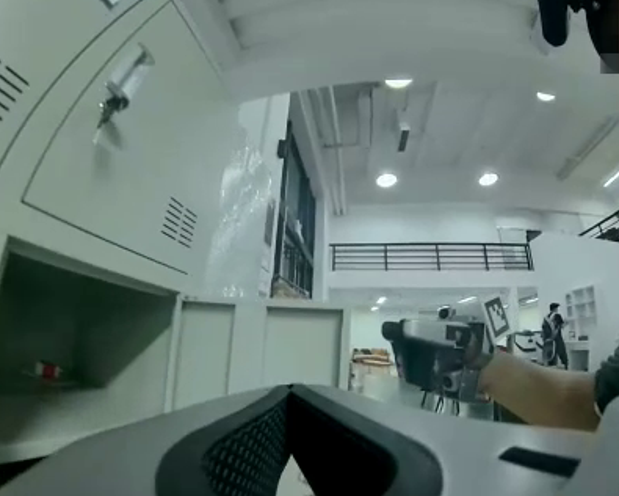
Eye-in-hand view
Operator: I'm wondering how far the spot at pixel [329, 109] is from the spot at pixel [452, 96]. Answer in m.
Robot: Approximately 2.40 m.
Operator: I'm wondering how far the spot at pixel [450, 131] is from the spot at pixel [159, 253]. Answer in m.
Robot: Approximately 6.10 m.
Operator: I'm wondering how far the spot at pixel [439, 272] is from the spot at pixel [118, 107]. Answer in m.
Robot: Approximately 7.17 m.
